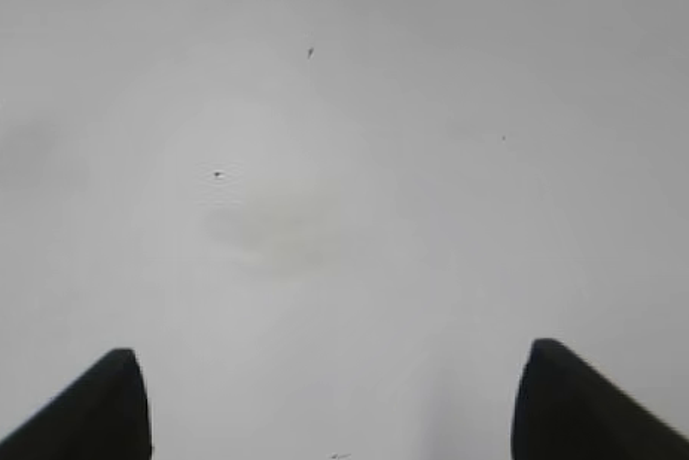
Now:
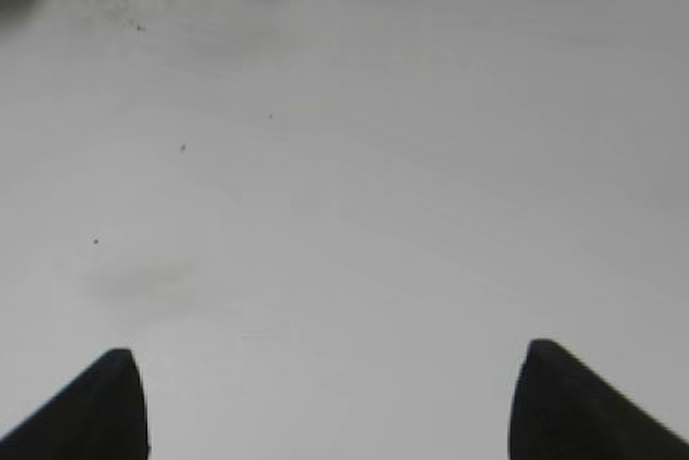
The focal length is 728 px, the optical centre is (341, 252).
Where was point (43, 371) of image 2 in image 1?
[173, 323]
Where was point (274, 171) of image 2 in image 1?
[418, 79]
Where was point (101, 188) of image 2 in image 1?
[216, 101]
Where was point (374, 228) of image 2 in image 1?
[540, 161]
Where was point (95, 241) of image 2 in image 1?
[215, 171]
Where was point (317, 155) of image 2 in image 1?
[473, 54]
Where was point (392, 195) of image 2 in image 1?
[567, 114]
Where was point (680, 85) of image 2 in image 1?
out of view
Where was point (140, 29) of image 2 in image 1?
out of view
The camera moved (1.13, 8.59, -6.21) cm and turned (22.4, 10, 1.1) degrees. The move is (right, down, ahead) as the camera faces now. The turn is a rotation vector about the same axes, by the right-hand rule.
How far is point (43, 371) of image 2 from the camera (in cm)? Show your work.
In image 1: (173, 323)
Lens distortion: small
Corrected for the turn = (173, 323) rotated by (-22.4, -10, -1.1) degrees = (2, 661)
Shift in y = 661 - 371 = 290 px
Pixels from centre = 661 - 252 = 409 px
Depth = (focal length × move down - pixels from centre × move ahead) / shift = (728 × 8.59 - 409 × (-6.21)) / 290 = (6253.52 - (-2539.89)) / 290 = 8793.41 / 290 = 30.3 cm
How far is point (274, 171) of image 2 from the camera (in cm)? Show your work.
In image 1: (418, 79)
Lens distortion: small
Corrected for the turn = (418, 79) rotated by (-22.4, -10, -1.1) degrees = (288, 368)
Shift in y = 368 - 171 = 197 px
Pixels from centre = 368 - 252 = 116 px
Depth = (focal length × move down - pixels from centre × move ahead) / shift = (728 × 8.59 - 116 × (-6.21)) / 197 = (6253.52 - (-720.36)) / 197 = 6973.88 / 197 = 35.4 cm
